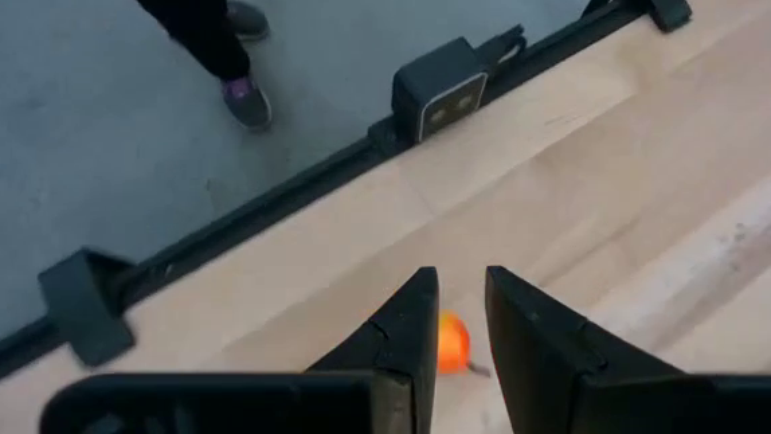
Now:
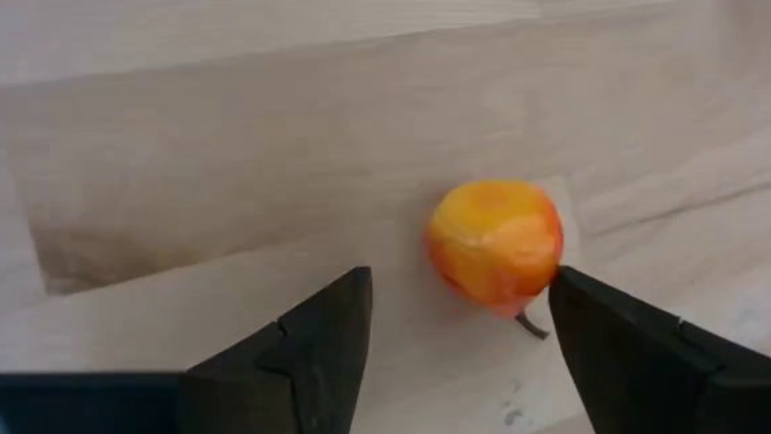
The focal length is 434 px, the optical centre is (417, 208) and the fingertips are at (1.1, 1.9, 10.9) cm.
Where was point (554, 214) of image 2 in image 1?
[457, 328]
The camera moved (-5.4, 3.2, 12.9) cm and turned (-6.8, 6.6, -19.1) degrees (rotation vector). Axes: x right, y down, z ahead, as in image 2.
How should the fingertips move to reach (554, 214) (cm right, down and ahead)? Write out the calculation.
Same point in image 1: (457, 328)
Lens distortion: small
With the camera's turn undone = (457, 328) rotated by (6.8, -6.6, 19.1) degrees = (375, 273)
Shift in x = 375 - 554 = -179 px
Pixels from centre = 375 - 417 = -42 px
Depth = (focal length * move right - pixels from centre * move ahead) / shift = (434 * (-5.4) - (-42) * 12.9) / (-179) = (-2343.6 - (-541.8)) / (-179) = -1801.8 / (-179) = 10.1 cm
Right of the camera = (x - centre x) * depth / focal length = (554 - 417) * 10.1 / 434 = 3.2 cm
Down from the camera = (y - centre y) * depth / focal length = (214 - 208) * 10.1 / 434 = 0.1 cm
From the fingertips = (right, down, depth) - fingertips = (3.2, 0.1, 10.1) - (1.1, 1.9, 10.9) = (2.1, -1.8, -0.8) cm
If I closed now, would that point be between the fingertips? no
